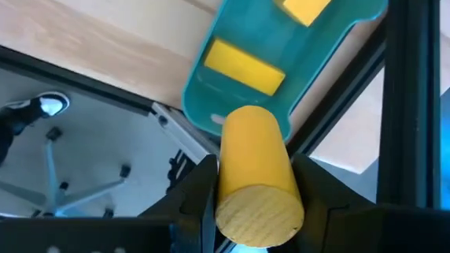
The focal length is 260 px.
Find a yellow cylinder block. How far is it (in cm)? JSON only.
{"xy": [257, 150], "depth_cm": 9.2}
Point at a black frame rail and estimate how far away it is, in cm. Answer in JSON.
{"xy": [407, 90], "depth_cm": 13.9}
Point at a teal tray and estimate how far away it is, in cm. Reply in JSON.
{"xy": [226, 105], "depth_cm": 26.8}
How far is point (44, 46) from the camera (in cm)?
22.6
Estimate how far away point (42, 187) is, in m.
1.21
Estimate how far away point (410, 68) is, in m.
0.14
